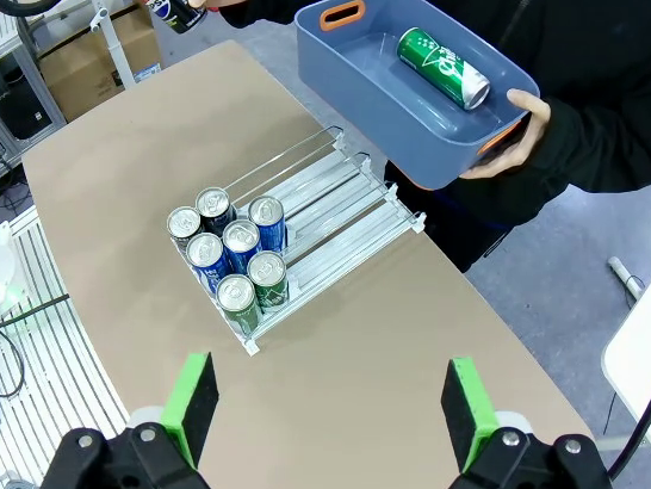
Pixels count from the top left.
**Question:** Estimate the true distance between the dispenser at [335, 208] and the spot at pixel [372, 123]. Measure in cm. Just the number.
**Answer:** 29.1

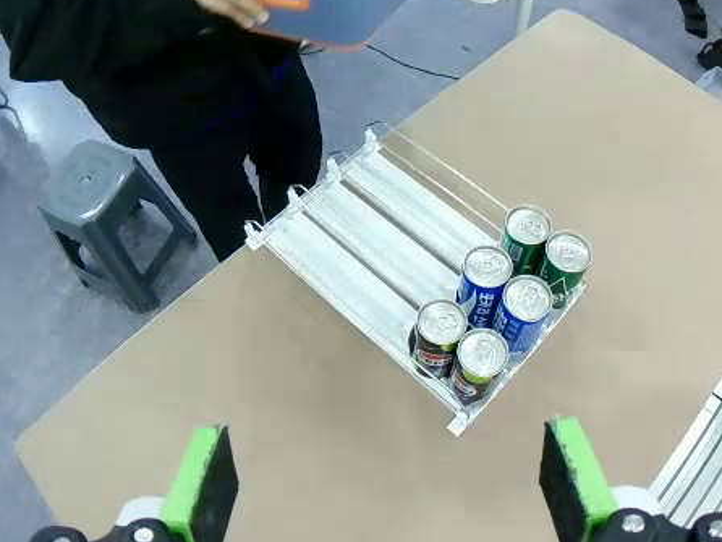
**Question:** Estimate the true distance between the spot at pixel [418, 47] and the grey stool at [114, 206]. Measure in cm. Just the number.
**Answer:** 142.8

